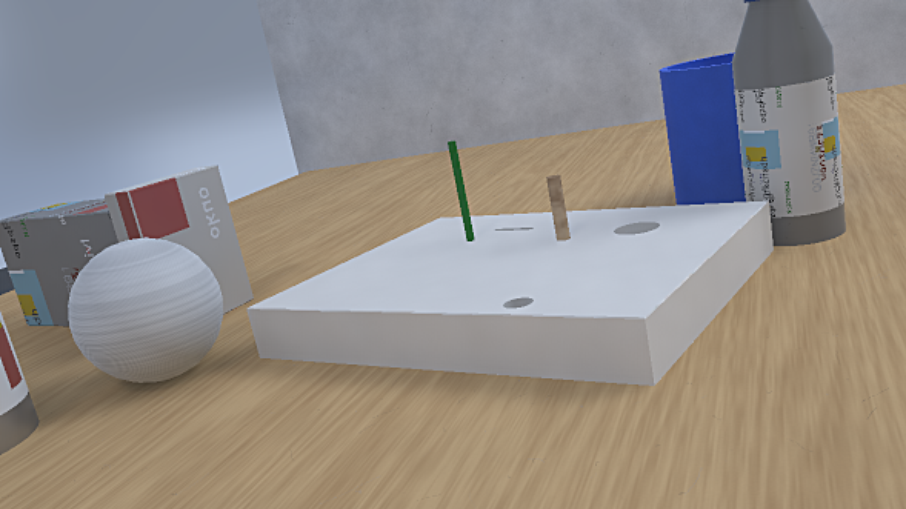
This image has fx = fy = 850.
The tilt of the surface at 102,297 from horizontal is 62°.
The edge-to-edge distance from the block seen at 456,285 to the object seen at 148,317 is 1.2 cm.
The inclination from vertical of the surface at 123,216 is 0°.
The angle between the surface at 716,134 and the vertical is 0°.
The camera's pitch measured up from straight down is 77°.
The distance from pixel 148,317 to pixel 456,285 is 13.2 cm.
